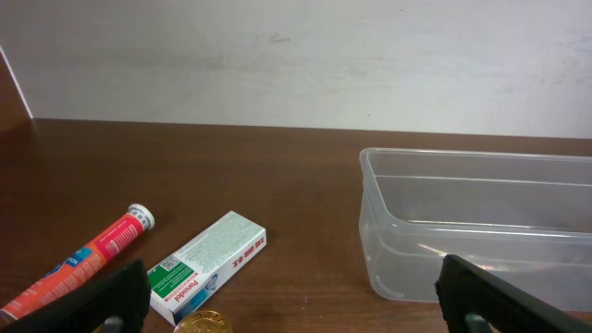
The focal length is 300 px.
1. Give the sideways, vertical and forward/back distances from the fingertips to the box seen at (188, 277). A rough figure will do.
Left: 10 centimetres, down: 13 centimetres, forward: 12 centimetres.
2. To center the gripper on the orange tube, go left or right?
Left.
3. Robot, how far forward along the gripper's axis is the orange tube from your fingertips? A rough figure will do.
13 centimetres.
